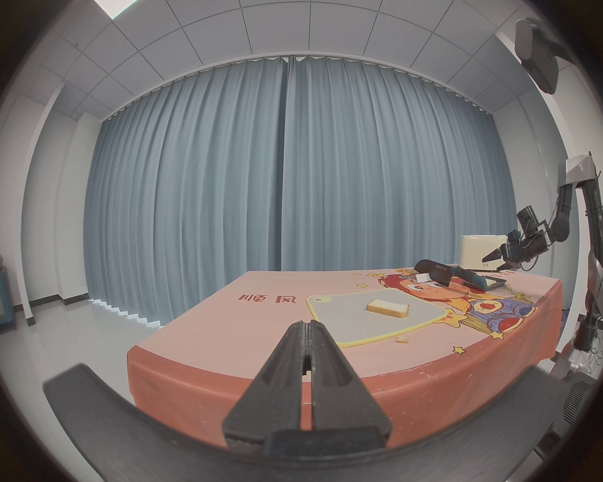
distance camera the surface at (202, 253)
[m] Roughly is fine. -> The surface at (202, 253) sits about 1.20 m away.
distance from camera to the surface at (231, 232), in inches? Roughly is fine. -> It's 47 in away.
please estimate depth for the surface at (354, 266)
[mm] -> About 1205 mm.
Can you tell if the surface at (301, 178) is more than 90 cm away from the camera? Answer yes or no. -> Yes.
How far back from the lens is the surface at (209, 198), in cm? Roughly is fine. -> It's about 120 cm away.
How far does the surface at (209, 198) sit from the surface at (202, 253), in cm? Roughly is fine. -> That's roughly 45 cm.
